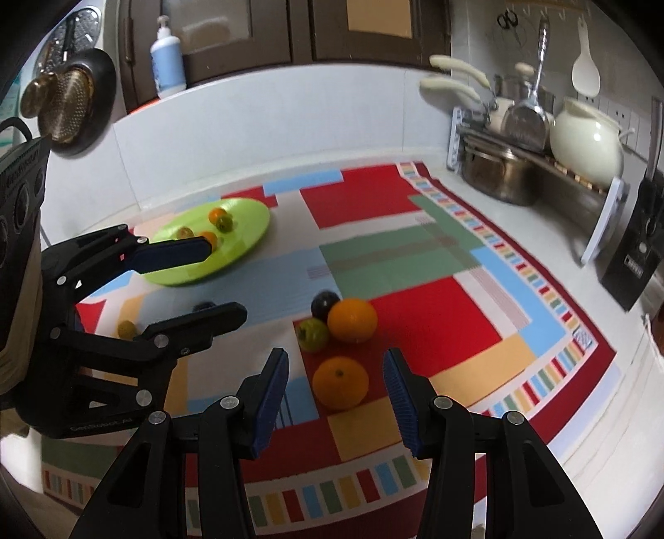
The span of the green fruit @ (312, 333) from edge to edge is 1.0 in.
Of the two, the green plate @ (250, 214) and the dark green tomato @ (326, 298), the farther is the green plate.
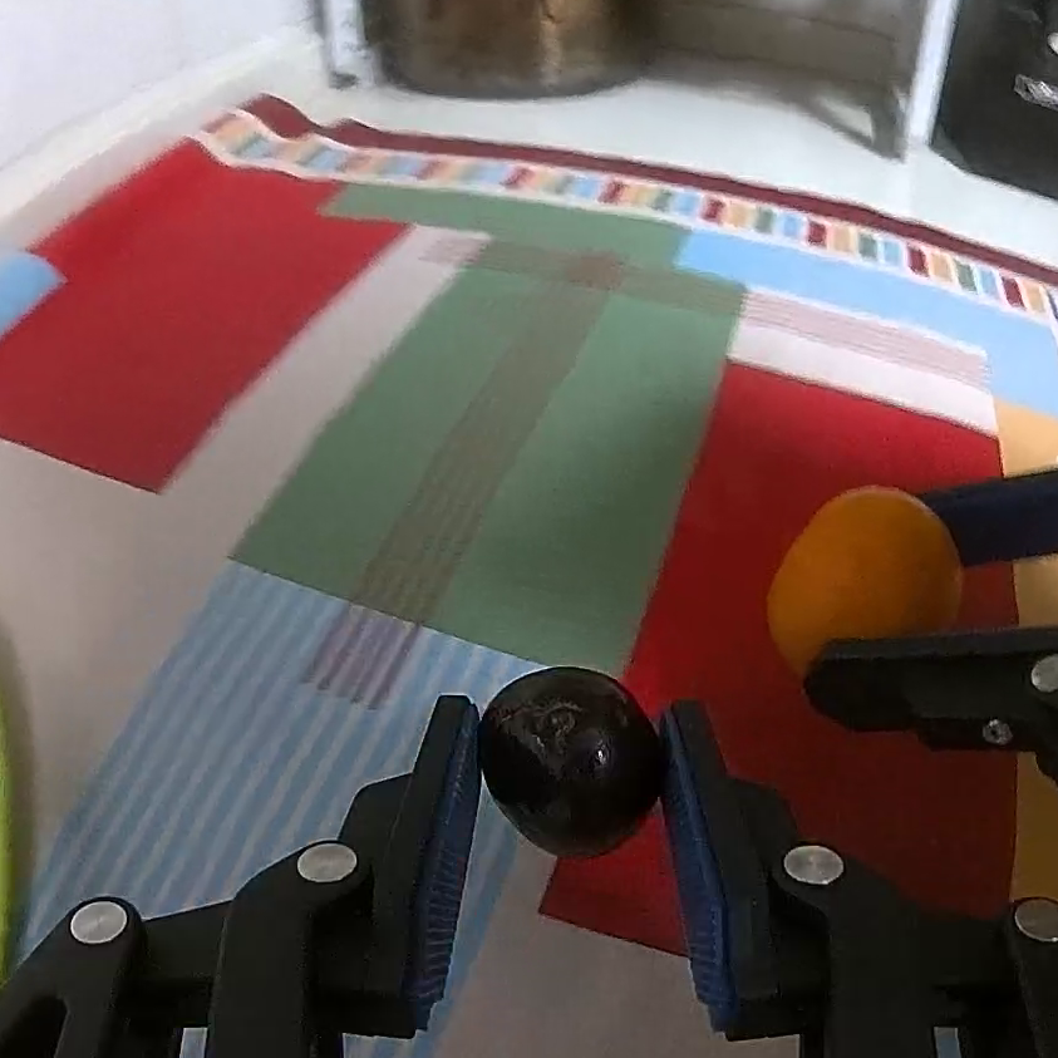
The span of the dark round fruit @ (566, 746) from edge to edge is 1.0 in.
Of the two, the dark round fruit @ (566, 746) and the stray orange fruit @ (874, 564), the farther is the stray orange fruit.
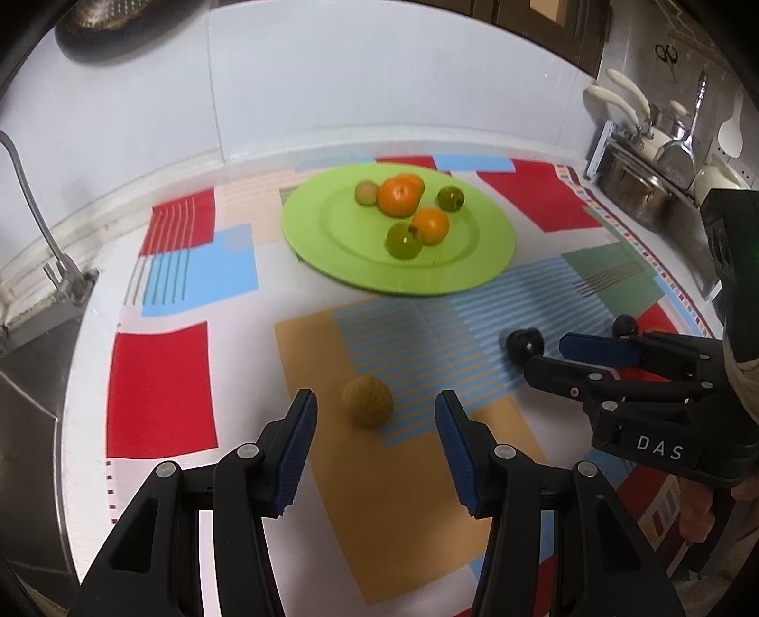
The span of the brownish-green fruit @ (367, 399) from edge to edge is 0.9 in.
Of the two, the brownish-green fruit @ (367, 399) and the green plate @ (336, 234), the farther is the green plate.
